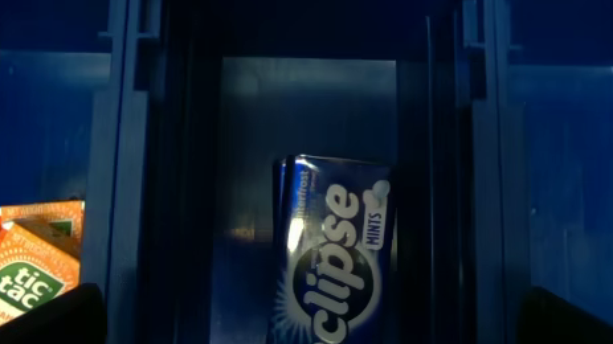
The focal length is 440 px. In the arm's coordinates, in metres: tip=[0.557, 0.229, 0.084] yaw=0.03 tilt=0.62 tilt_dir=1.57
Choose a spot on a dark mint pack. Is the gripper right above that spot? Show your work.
Dark mint pack: at (332, 269)
Where the gripper would land: (315, 262)
Offset right in the image ≈ 0.006 m
Offset up in the image ≈ -0.002 m
Image right, in the arm's axes = (cos(yaw), sin(yaw)) = (cos(0.03), sin(0.03)) = (1.000, 0.030)
Image up, in the arm's axes = (-sin(yaw), cos(yaw)) = (-0.030, 1.000)
Move = offset right * image right + offset up * image up = 0.006 * (1.000, 0.030) + (-0.002) * (-0.030, 1.000) = (0.006, -0.002) m
New position = tip + move = (0.557, 0.229) + (0.006, -0.002) = (0.563, 0.227) m
Distance to move = sqrt(0.006^2 + (-0.002)^2) = 0.006 m
Lined up (within 0.02 m)? 0.006 < 0.02, so yes
